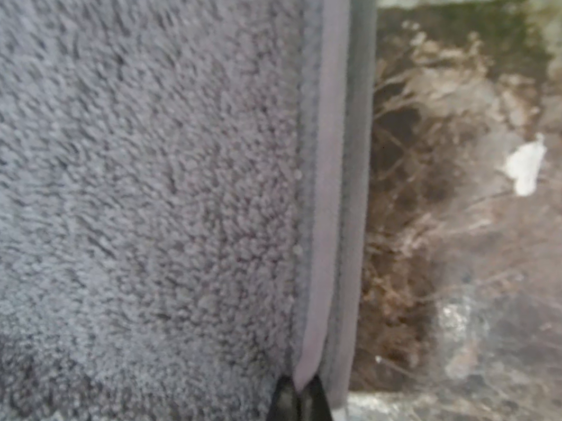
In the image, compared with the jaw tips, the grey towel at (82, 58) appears higher.
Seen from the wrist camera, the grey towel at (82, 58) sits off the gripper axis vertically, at 78 millimeters up.
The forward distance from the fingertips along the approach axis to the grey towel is 15 millimeters.
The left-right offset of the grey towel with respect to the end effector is 42 millimeters left.
